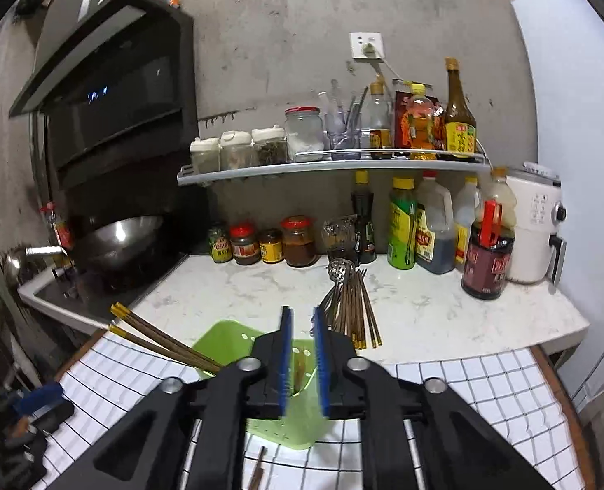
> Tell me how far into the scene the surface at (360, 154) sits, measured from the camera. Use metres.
0.55 metres
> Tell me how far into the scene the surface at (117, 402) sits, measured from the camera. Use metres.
0.28 metres
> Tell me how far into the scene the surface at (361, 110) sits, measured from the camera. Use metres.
0.53 metres
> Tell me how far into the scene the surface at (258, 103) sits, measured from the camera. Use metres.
0.63 metres
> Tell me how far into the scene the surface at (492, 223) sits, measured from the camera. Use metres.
0.42 metres
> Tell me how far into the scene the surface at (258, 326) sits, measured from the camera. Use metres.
0.49 metres
